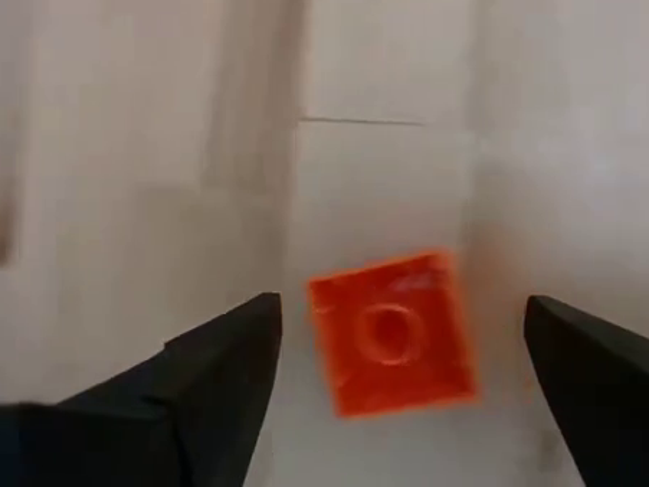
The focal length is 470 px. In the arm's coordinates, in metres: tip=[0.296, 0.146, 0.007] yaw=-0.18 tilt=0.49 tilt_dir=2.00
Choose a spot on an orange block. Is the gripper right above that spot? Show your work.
Orange block: pixel (389, 333)
Going straight down, the gripper lands at: (412, 308)
Offset right in the picture ≈ -0.003 m
Offset up in the picture ≈ -0.005 m
Picture right, in the arm's axes = (cos(yaw), sin(yaw)) = (cos(-0.18), sin(-0.18)) = (0.984, -0.179)
Picture up, in the arm's axes = (-sin(yaw), cos(yaw)) = (0.179, 0.984)
Move = offset right · picture right + offset up · picture up = -0.003 · (0.984, -0.179) + (-0.005) · (0.179, 0.984) = (-0.004, -0.004) m
Goal = tip + move = (0.296, 0.146) + (-0.004, -0.004) = (0.292, 0.142) m
Length of the move = √((-0.004)² + (-0.004)²) = 0.006 m
Lined up (within 0.02 m)? 0.006 < 0.02, so yes
